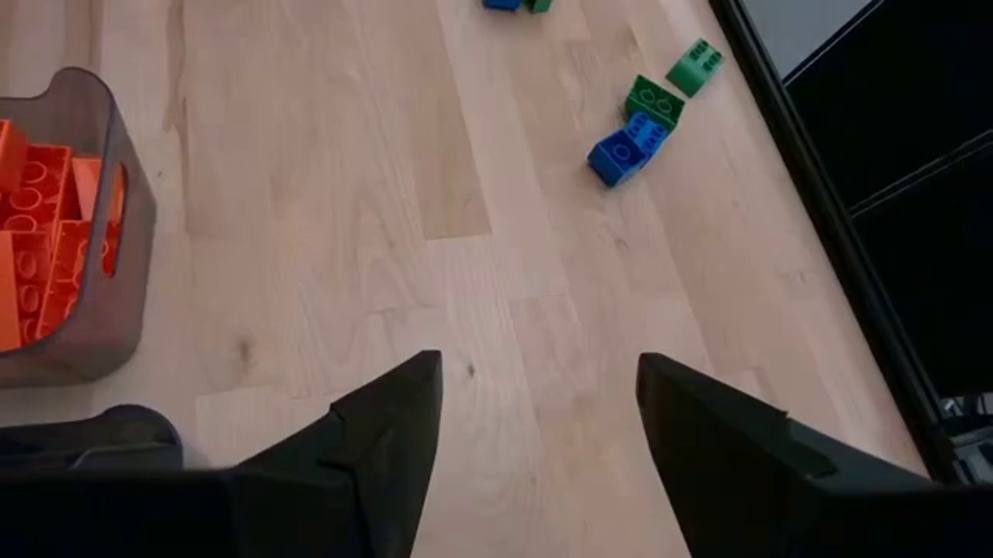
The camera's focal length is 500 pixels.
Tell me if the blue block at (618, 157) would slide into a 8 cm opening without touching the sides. Yes.
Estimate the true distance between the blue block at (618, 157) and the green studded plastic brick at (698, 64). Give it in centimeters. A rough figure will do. roughly 16 cm
